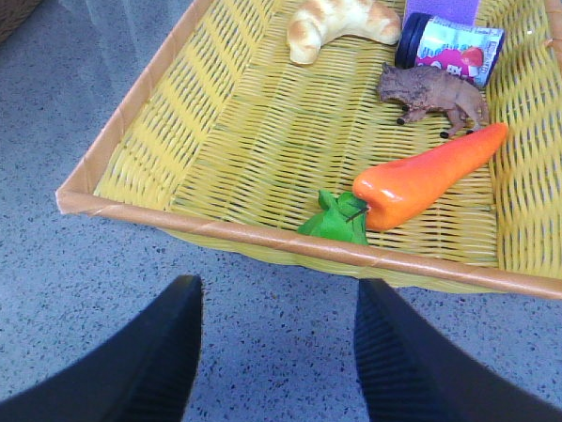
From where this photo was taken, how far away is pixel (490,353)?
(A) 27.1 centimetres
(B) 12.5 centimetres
(A)
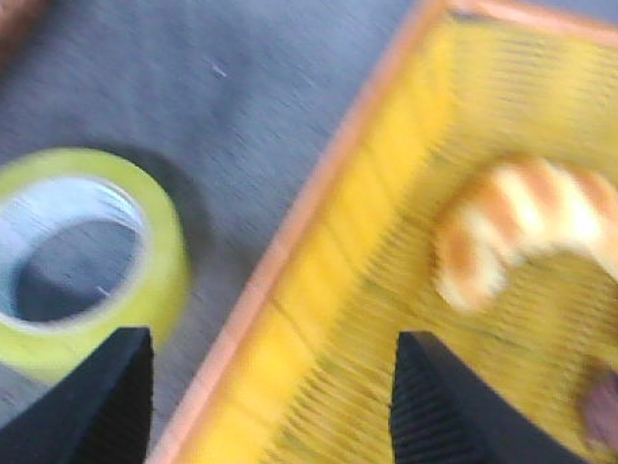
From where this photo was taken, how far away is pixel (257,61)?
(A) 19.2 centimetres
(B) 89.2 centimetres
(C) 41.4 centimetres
(C)
